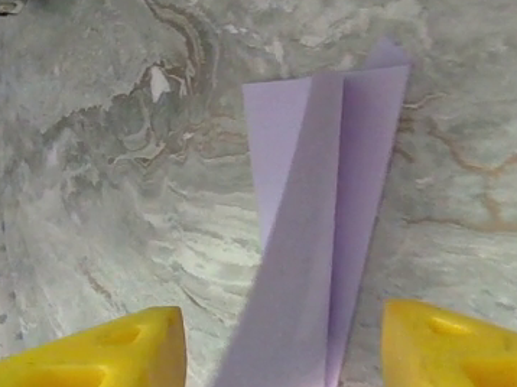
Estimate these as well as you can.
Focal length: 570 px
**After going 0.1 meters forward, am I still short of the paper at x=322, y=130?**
No.

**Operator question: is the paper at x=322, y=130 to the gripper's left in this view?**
No.

